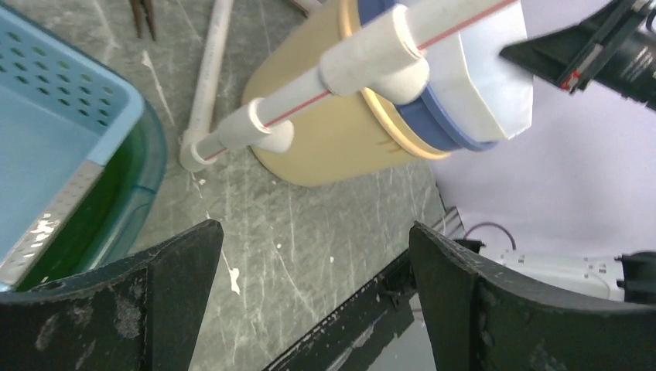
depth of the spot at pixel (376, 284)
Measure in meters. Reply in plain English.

From the lens, the spot at pixel (376, 284) is about 0.613 meters away.

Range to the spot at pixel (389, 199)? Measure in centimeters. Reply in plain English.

The spot at pixel (389, 199) lies at roughly 70.3 centimeters from the camera.

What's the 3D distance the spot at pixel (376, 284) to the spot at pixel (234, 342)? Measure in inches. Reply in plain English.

The actual distance between the spot at pixel (376, 284) and the spot at pixel (234, 342) is close to 11.4 inches.

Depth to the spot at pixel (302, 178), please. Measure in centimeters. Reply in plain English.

The spot at pixel (302, 178) sits 47.7 centimeters from the camera.

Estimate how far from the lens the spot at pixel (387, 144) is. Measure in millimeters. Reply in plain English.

The range from the camera to the spot at pixel (387, 144) is 346 millimeters.

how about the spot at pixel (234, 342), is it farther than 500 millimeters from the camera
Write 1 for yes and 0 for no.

0

